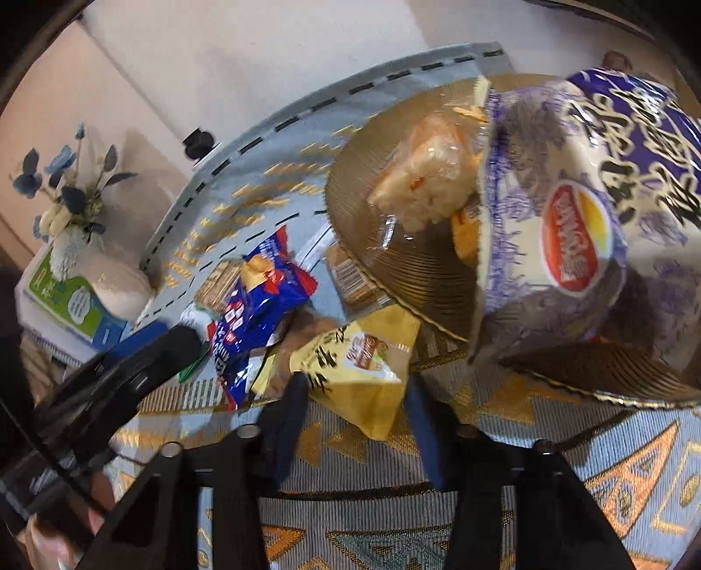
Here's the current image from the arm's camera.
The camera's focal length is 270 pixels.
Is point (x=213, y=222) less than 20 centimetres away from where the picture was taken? no
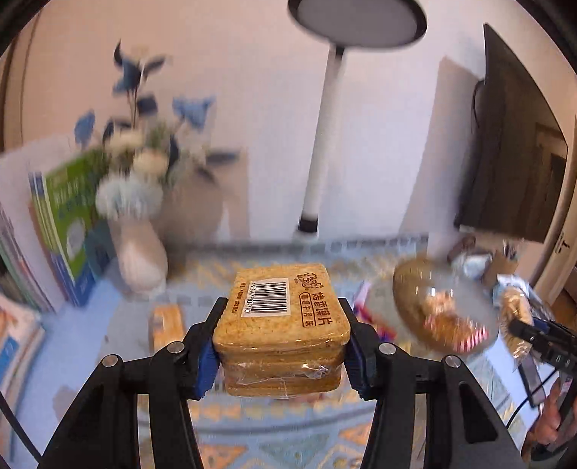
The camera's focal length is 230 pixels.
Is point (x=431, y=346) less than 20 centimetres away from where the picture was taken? no
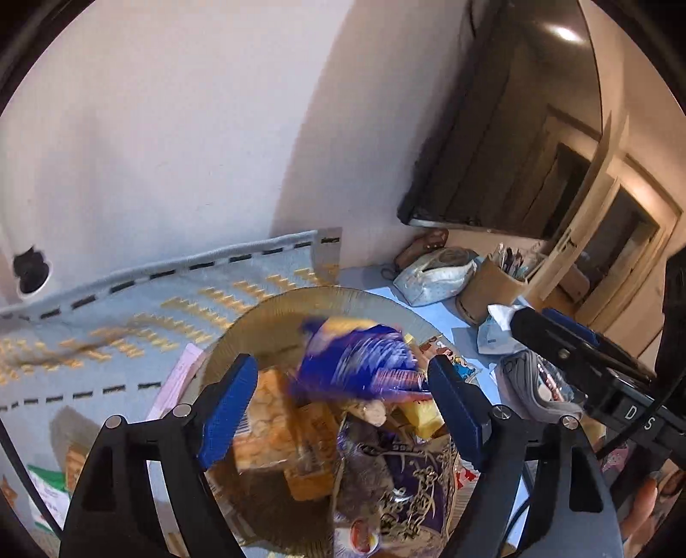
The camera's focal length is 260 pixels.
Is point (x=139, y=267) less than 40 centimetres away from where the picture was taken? yes
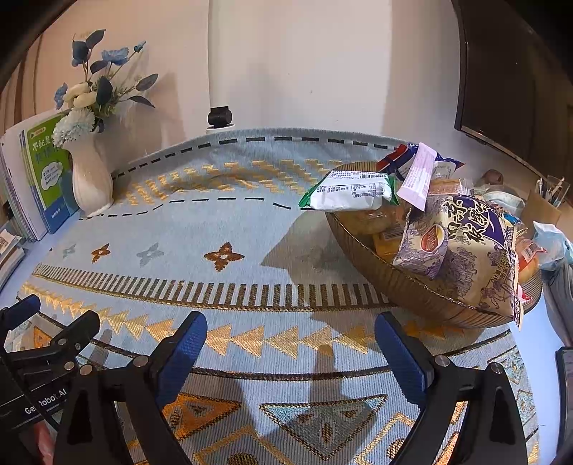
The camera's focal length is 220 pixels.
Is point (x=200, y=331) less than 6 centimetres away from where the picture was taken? no
